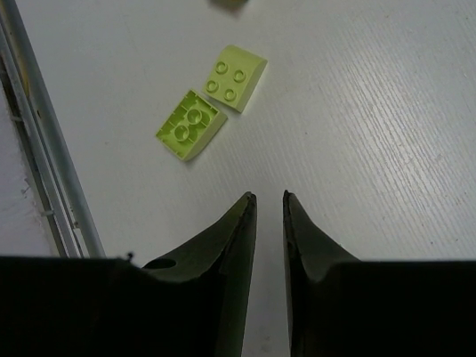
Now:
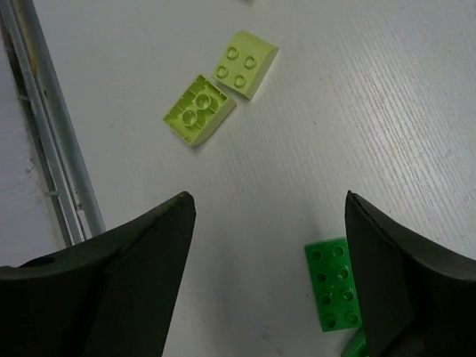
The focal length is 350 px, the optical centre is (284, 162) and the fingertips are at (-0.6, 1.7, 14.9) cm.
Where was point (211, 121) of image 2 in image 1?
[203, 135]
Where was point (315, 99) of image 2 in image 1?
[305, 109]
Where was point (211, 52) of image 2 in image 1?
[200, 67]
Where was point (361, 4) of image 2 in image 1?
[346, 14]
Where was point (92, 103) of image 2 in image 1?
[84, 121]
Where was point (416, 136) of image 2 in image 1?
[406, 142]
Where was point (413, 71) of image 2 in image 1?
[400, 78]
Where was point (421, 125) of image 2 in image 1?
[410, 132]
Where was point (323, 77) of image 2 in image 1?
[312, 88]
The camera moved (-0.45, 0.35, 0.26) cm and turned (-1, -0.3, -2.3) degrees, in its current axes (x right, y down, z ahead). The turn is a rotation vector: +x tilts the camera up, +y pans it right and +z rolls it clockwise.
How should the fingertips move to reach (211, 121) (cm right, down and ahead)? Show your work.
Match in image 1: (203, 135)
Lens distortion: small
Without the rotation = (203, 135) rotated by (1, 0.3, 2.3) degrees = (206, 126)
Parallax in x = 206 - 211 = -5 px, too small to triangulate
Depth by eye ≈ 26.4 cm
Right of the camera = (x - centre x) * depth / focal length = (211 - 284) * 26.4 / 350 = -5.5 cm
Down from the camera = (y - centre y) * depth / focal length = (121 - 162) * 26.4 / 350 = -3.1 cm
From the fingertips = (right, down, depth) - fingertips = (-5.5, -3.1, 26.4) - (-0.6, 1.7, 14.9) = (-4.9, -4.8, 11.5) cm
Between the fingers? no
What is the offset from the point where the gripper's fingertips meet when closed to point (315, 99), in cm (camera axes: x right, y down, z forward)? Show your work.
Match in image 1: (305, 109)
Lens distortion: small
Without the rotation = (305, 109) rotated by (1, 0.3, 2.3) degrees = (309, 104)
Parallax in x = 309 - 315 = -6 px, too small to triangulate
Depth by eye ≈ 27.2 cm
Right of the camera = (x - centre x) * depth / focal length = (315 - 284) * 27.2 / 350 = 2.4 cm
Down from the camera = (y - centre y) * depth / focal length = (99 - 162) * 27.2 / 350 = -4.9 cm
From the fingertips = (right, down, depth) - fingertips = (2.4, -4.9, 27.2) - (-0.6, 1.7, 14.9) = (3.0, -6.6, 12.3) cm
Between the fingers? no
